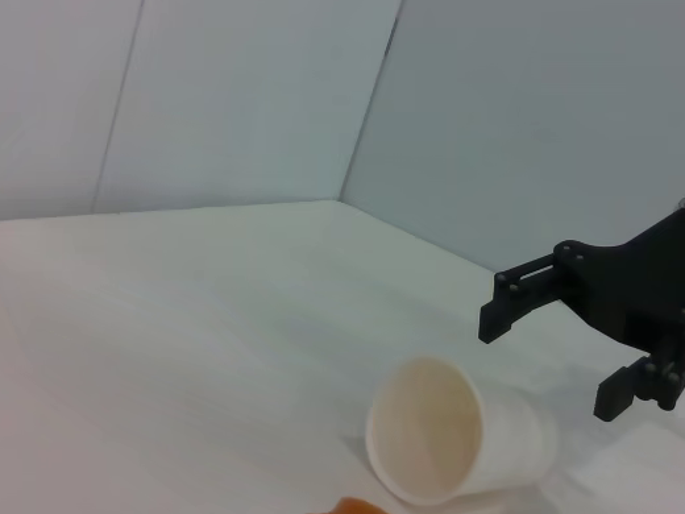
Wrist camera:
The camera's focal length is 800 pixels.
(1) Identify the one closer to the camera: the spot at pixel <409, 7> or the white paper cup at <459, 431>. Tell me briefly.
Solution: Should be the white paper cup at <459, 431>.
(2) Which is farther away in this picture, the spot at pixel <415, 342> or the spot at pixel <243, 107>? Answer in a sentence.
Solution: The farther one is the spot at pixel <243, 107>.
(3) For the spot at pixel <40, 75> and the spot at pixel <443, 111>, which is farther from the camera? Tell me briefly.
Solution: The spot at pixel <443, 111>, by depth.
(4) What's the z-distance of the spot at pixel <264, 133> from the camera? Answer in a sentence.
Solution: The camera is 80.3 cm from the spot at pixel <264, 133>.
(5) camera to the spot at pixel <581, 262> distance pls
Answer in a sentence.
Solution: I'd say 40.5 cm.
